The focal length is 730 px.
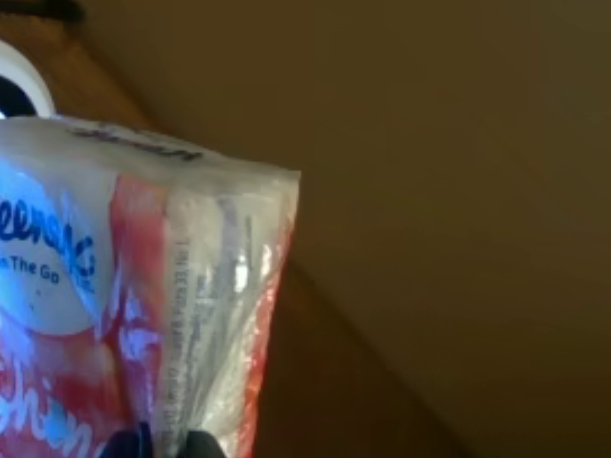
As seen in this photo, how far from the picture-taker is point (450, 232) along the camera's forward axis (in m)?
0.376

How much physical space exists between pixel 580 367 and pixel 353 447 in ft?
0.481

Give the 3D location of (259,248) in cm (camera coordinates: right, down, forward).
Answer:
(-0.7, 0.2, 9.8)

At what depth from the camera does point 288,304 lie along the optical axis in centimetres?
42.4

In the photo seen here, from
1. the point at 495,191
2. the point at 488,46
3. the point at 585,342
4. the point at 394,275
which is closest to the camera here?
the point at 488,46

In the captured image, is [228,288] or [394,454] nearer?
[228,288]

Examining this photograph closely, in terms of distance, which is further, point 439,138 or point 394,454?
point 394,454

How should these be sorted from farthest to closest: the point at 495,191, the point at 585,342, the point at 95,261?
the point at 585,342
the point at 495,191
the point at 95,261

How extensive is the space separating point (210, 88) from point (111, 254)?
0.733 feet

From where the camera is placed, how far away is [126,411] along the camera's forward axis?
0.307ft

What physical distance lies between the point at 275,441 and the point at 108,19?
0.784ft

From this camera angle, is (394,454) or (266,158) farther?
(394,454)

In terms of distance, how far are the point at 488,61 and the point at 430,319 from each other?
22.5 cm

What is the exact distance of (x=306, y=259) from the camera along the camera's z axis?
0.424 m

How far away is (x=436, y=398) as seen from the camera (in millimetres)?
580

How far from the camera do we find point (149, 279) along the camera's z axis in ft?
0.292

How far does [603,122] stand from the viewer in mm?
294

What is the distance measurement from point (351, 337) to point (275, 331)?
10.3 cm

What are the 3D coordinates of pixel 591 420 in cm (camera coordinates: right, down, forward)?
(19.5, 13.3, 56.2)

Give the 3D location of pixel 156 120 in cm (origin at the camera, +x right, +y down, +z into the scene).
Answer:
(-6.9, -5.0, 32.6)

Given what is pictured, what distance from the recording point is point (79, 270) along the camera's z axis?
94mm

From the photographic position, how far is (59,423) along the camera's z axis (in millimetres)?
100

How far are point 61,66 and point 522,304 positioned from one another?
0.283 metres
